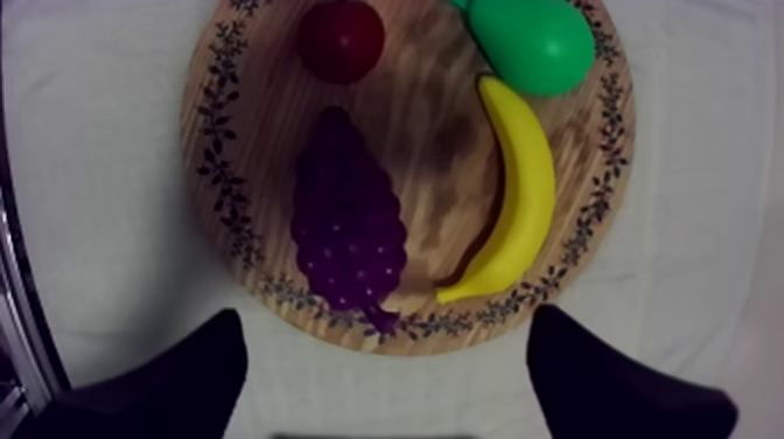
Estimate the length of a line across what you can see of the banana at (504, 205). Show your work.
True size ≈ 12.1 cm
Endpoints: (486, 294), (525, 103)
Apparent size = √((525 − 486)² + (294 − 103)²) = 195 px
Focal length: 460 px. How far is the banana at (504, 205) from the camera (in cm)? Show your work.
Depth = focal length × true size ÷ apparent size = 460 × 12.1 ÷ 195 = 28.5 cm
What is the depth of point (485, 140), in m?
0.273
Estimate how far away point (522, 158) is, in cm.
25.4
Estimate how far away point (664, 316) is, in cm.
36.0
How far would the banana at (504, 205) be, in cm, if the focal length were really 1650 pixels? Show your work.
Depth = focal length × true size ÷ apparent size = 1650 × 12.1 ÷ 195 = 102.4 cm
